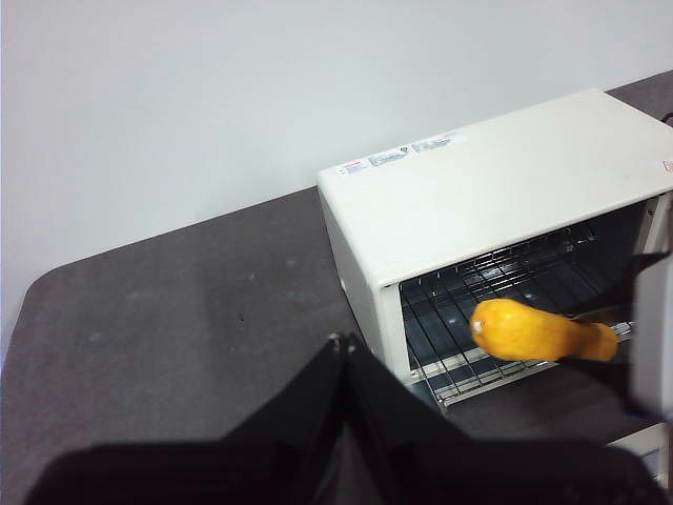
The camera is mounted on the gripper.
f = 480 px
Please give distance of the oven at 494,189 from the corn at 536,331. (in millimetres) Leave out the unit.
199

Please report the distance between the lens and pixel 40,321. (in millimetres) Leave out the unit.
749

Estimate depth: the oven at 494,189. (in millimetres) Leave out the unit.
453

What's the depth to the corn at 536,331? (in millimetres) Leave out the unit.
288

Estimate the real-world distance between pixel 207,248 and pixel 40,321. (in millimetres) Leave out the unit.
275

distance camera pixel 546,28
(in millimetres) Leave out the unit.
849

